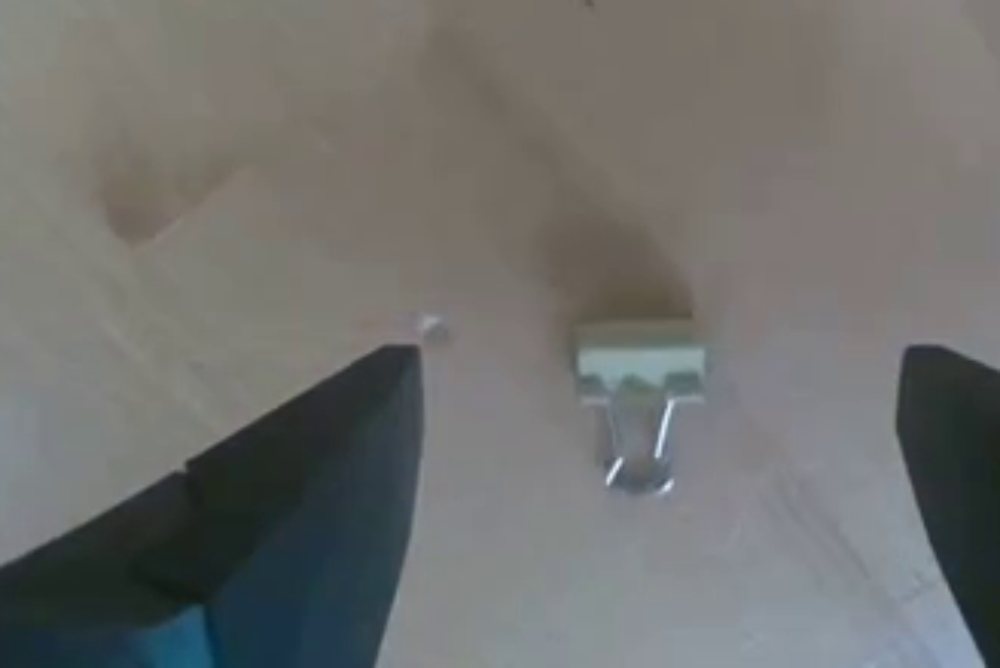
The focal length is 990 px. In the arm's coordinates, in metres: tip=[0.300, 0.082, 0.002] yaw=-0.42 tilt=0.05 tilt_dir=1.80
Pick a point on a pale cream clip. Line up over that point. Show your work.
Pale cream clip: at (635, 361)
Spot straight below the gripper: (682, 351)
Offset right in the image ≈ -0.005 m
Offset up in the image ≈ -0.001 m
Image right, in the arm's axes = (cos(yaw), sin(yaw)) = (cos(-0.42), sin(-0.42)) = (0.913, -0.408)
Image up, in the arm's axes = (-sin(yaw), cos(yaw)) = (0.408, 0.913)
Move = offset right × image right + offset up × image up = -0.005 × (0.913, -0.408) + (-0.001) × (0.408, 0.913) = (-0.005, 0.001) m
Target = tip + move = (0.300, 0.082) + (-0.005, 0.001) = (0.295, 0.083) m
Distance to move = √((-0.005)² + 0.001²) = 0.005 m
Lined up before the move (within 0.02 m)? 0.005 < 0.02, so yes
